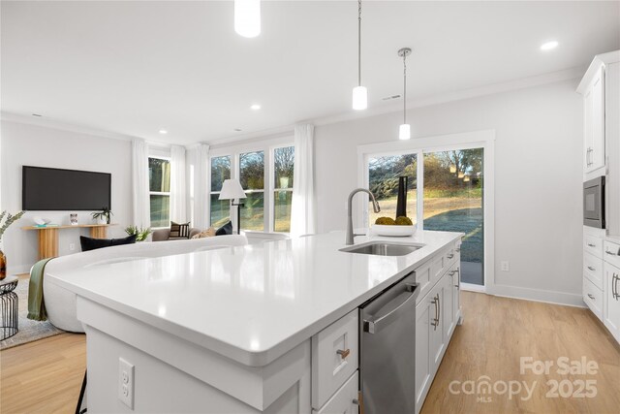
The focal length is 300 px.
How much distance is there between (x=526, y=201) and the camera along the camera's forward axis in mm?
3525

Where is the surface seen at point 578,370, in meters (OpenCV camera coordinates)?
(1.79, 1.09, 1.99)

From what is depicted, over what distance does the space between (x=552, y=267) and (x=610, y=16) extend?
7.96ft

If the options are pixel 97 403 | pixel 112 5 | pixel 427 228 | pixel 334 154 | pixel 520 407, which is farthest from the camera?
pixel 334 154

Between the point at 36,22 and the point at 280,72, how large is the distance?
2.12 m

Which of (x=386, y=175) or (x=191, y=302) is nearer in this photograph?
(x=191, y=302)

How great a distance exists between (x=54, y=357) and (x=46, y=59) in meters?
2.84

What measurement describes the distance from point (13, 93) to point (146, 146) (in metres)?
2.66

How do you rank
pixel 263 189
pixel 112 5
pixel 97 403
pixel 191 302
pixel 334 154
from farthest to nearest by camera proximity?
1. pixel 263 189
2. pixel 334 154
3. pixel 112 5
4. pixel 97 403
5. pixel 191 302

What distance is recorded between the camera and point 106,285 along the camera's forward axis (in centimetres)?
94

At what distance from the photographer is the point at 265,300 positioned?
79 cm

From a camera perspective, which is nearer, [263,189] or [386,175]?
[386,175]

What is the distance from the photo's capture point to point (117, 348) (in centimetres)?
89

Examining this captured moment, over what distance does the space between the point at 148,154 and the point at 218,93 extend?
3.68 meters

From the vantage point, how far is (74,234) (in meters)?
5.64

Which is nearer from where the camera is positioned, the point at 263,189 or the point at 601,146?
the point at 601,146

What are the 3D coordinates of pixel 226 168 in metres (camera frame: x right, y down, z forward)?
(-1.91, -0.88, 6.84)

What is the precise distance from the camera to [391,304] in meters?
1.03

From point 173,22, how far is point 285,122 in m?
3.06

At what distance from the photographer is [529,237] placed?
351 centimetres

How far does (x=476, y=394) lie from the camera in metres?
1.77

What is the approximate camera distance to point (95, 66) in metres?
3.20

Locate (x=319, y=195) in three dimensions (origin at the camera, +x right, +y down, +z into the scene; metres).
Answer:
(0.16, -0.20, 5.25)
